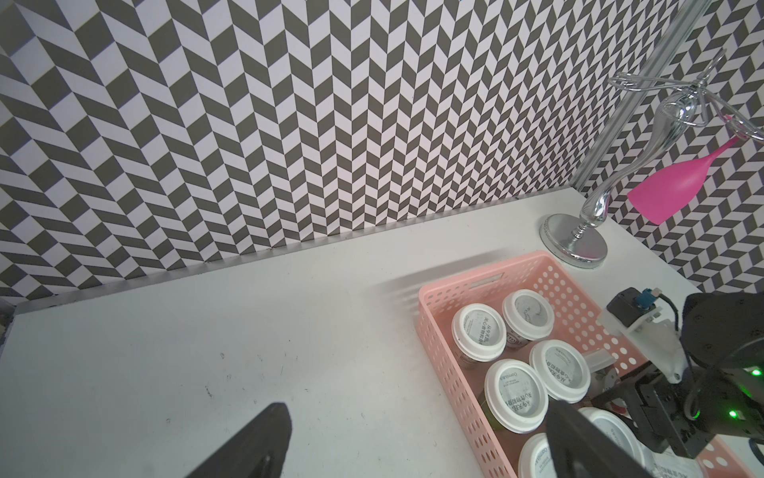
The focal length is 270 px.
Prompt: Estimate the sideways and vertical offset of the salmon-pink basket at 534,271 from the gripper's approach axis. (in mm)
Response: right: 229 mm and down: 148 mm

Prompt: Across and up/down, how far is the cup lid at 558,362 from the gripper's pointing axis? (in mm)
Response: right: 197 mm and down: 182 mm

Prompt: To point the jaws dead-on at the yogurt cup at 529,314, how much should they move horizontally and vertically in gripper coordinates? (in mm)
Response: right: 179 mm and down: 156 mm

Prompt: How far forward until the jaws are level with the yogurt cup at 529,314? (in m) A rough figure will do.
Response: ~0.24 m

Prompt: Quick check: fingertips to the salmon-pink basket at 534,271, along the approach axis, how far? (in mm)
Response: ~347 mm

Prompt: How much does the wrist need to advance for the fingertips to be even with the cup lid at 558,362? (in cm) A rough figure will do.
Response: ~19 cm

